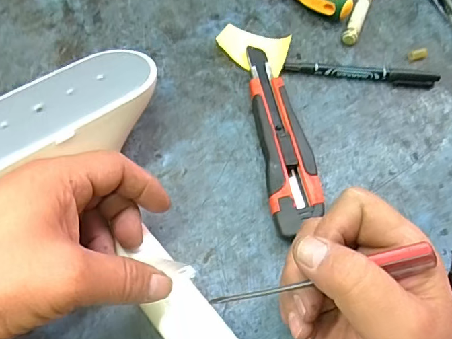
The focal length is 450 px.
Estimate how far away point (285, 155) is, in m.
0.352
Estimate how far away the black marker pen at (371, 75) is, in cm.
40.4
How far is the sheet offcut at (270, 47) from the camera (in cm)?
40.7
